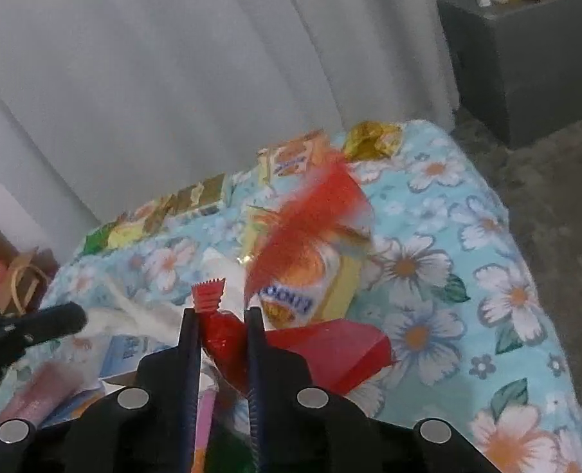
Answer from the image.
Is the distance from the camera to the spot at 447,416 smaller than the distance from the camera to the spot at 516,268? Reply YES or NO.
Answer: YES
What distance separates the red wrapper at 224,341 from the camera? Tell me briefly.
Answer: 11.8 cm or so.
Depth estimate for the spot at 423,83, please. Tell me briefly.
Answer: Looks like 109.5 cm.
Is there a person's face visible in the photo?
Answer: No
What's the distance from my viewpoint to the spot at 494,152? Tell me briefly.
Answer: Roughly 104.9 cm.
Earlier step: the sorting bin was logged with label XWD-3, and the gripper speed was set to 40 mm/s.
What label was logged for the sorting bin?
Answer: XWD-3
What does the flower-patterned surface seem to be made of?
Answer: Fabric
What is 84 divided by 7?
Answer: 84 divided by 7 is 12.
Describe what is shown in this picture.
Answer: A black gripper is over a pile of colourful, crumpled wrapper-like pieces lying on a light blue floral cloth, with grey material behind it.
